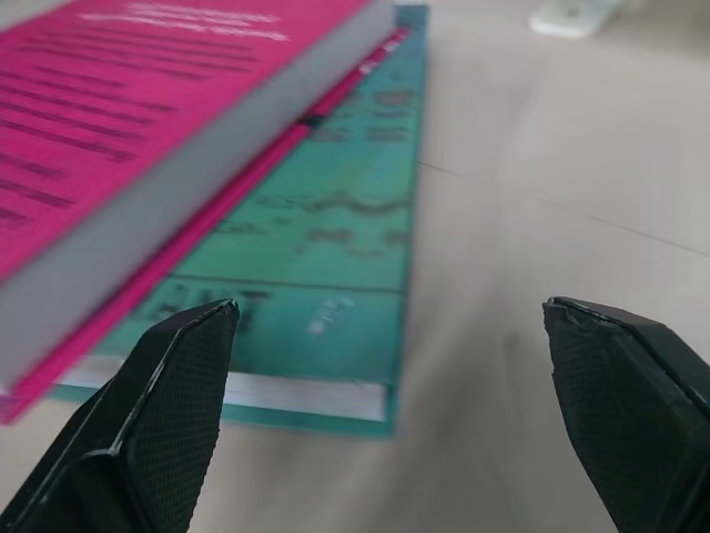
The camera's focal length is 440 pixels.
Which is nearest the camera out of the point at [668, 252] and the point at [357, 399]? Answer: the point at [357, 399]
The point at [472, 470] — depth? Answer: roughly 104 millimeters
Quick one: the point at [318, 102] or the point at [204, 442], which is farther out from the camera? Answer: the point at [318, 102]
